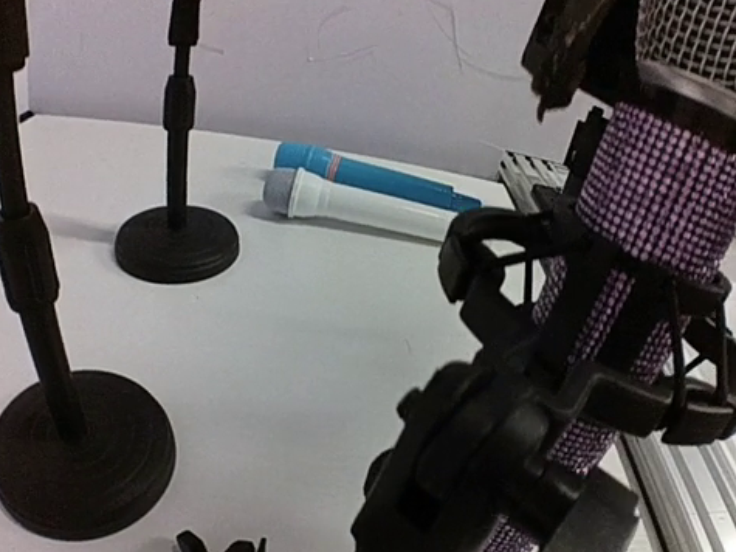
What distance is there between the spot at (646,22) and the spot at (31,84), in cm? 86.8 cm
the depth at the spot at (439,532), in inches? 2.4 in
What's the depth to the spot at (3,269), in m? 0.177 m
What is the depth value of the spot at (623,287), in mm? 90 mm
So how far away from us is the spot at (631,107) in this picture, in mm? 95 mm
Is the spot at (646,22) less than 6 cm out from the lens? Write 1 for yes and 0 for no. 0
